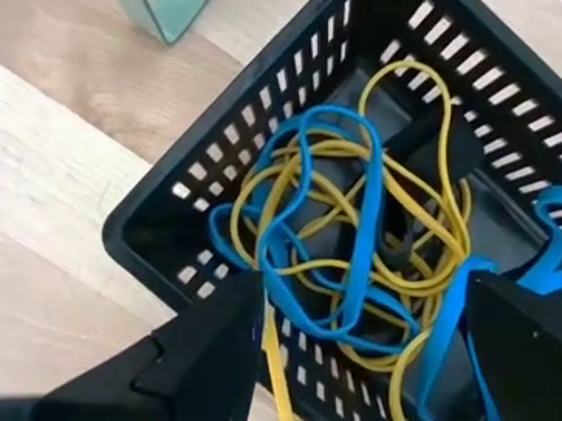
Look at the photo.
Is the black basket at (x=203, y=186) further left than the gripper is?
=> Yes.
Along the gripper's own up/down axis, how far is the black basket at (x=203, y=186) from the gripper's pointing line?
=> Go 10mm up.
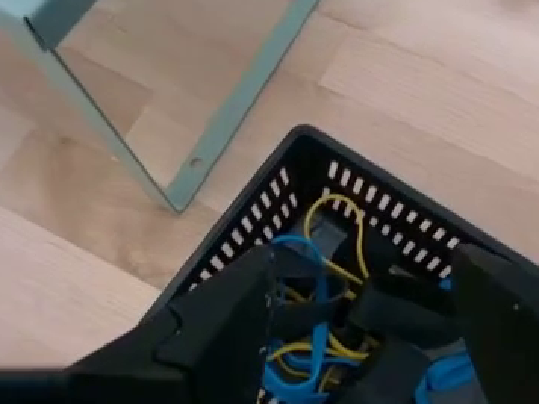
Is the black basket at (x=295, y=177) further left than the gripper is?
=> Yes.
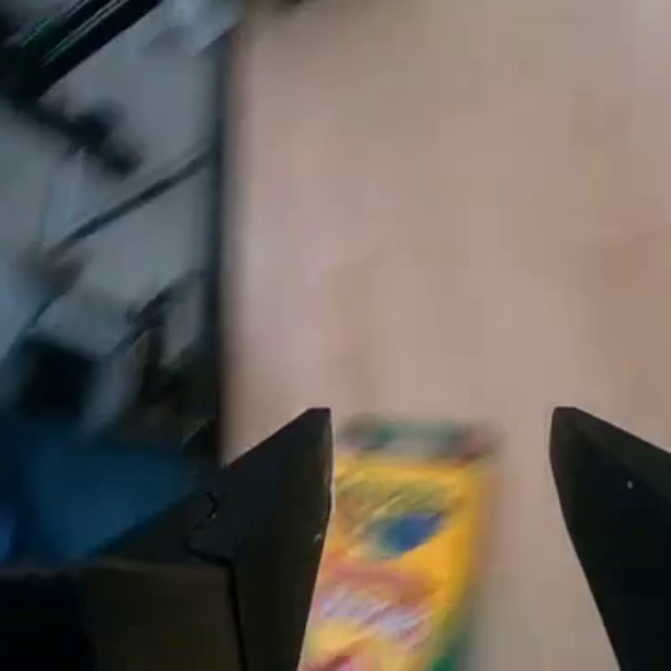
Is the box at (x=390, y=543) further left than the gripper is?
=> Yes.
